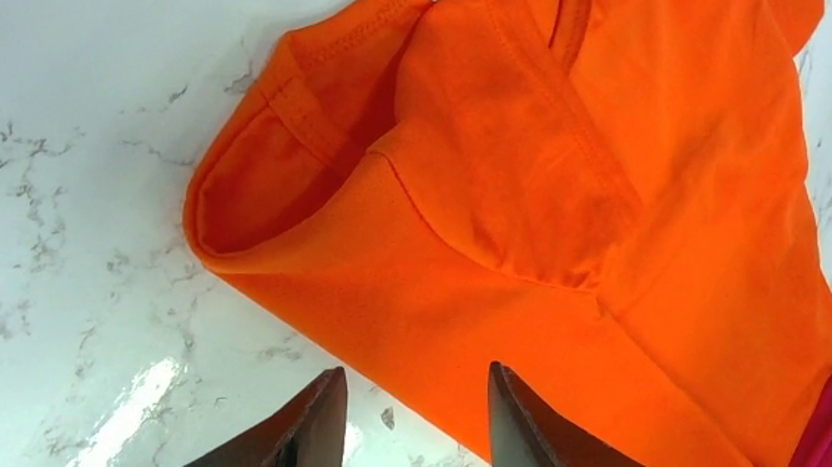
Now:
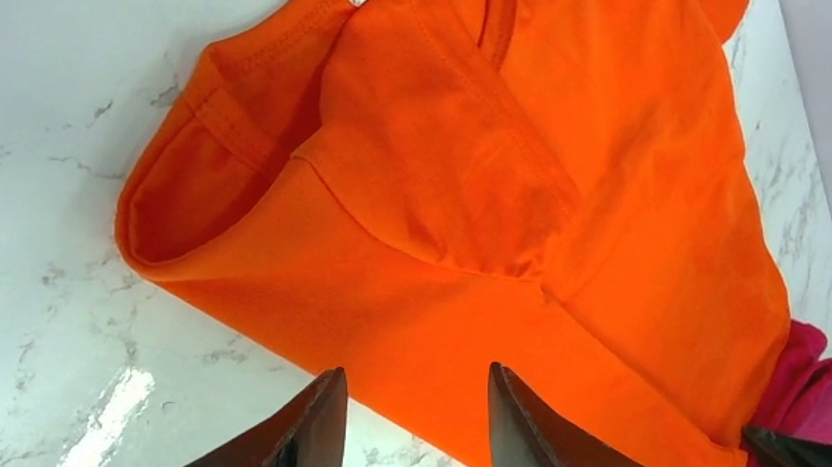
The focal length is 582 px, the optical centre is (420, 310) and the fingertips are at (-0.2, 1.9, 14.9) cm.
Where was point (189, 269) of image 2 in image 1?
[253, 262]
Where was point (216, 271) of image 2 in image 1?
[279, 265]
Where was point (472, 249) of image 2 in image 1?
[531, 256]
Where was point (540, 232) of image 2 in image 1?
[599, 243]
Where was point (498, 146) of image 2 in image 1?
[563, 151]
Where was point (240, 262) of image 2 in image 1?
[304, 257]
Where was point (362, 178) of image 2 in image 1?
[433, 176]
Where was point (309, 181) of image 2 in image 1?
[385, 176]
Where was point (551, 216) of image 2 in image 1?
[612, 226]
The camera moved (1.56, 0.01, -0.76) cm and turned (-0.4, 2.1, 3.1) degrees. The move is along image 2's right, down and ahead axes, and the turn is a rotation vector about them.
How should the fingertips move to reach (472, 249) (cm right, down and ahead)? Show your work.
In image 1: (531, 256)
Lens distortion: small
With the camera's turn undone = (531, 256) rotated by (0.4, -2.1, -3.1) degrees = (506, 247)
Disparity in x = 506 - 472 = 34 px
Pixels from centre = 506 - 420 = 86 px
Depth = (focal length * move right - pixels from centre * move ahead) / disparity = (582 * 1.56 - 86 * (-0.76)) / 34 = (907.92 - (-65.36)) / 34 = 973.28 / 34 = 28.6 cm
Right of the camera = (x - centre x) * depth / focal length = (472 - 420) * 28.6 / 582 = 2.6 cm
Down from the camera = (y - centre y) * depth / focal length = (249 - 310) * 28.6 / 582 = -3.0 cm
From the fingertips = (right, down, depth) - fingertips = (2.6, -3.0, 28.6) - (-0.2, 1.9, 14.9) = (2.8, -4.9, 13.7) cm
Between the fingers? no
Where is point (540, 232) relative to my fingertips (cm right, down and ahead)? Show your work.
In image 1: (599, 243)
Lens distortion: small
With the camera's turn undone = (599, 243) rotated by (0.4, -2.1, -3.1) degrees = (572, 231)
Disparity in x = 572 - 540 = 32 px
Pixels from centre = 572 - 420 = 152 px
Depth = (focal length * move right - pixels from centre * move ahead) / disparity = (582 * 1.56 - 152 * (-0.76)) / 32 = (907.92 - (-115.52)) / 32 = 1023.44 / 32 = 32.0 cm
Right of the camera = (x - centre x) * depth / focal length = (540 - 420) * 32.0 / 582 = 6.6 cm
Down from the camera = (y - centre y) * depth / focal length = (232 - 310) * 32.0 / 582 = -4.3 cm
From the fingertips = (right, down, depth) - fingertips = (6.6, -4.3, 32.0) - (-0.2, 1.9, 14.9) = (6.8, -6.2, 17.1) cm
Between the fingers? no
